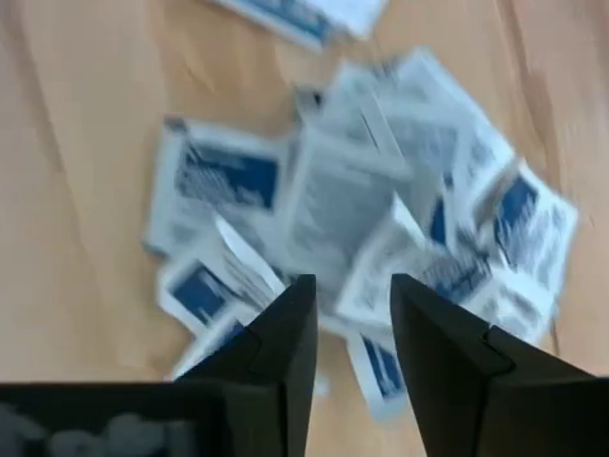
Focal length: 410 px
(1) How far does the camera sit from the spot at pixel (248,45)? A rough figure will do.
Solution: 0.16 m.
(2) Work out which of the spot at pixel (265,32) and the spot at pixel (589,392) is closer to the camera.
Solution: The spot at pixel (589,392).
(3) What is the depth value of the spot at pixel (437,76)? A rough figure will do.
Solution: 0.16 m.
